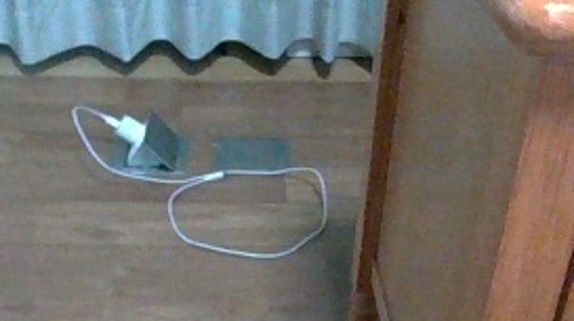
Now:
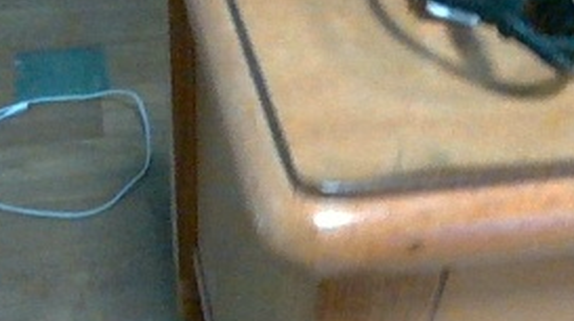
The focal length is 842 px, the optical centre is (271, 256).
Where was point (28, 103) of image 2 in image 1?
[223, 173]
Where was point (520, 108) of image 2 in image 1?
out of view
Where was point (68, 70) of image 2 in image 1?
[258, 153]
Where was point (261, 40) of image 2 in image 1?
out of view
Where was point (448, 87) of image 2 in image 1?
out of view
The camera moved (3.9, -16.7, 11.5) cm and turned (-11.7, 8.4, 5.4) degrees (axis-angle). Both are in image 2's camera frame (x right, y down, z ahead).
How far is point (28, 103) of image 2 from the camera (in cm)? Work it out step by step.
In image 1: (223, 173)
Lens distortion: small
Without the rotation = (223, 173) rotated by (11.7, -8.4, -5.4) degrees = (76, 1)
Parallax in y = 1 - 103 = -102 px
Pixels from centre = 1 - 256 = -255 px
Depth = (focal length × move down - pixels from centre × move ahead) / parallax = (842 × (-16.7) - (-255) × 11.5) / (-102) = (-14061.4 - (-2932.5)) / (-102) = -11128.9 / (-102) = 109.1 cm
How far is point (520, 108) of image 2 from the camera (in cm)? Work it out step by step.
In image 1: out of view, so can't triangulate
Depth ≈ 22.9 cm
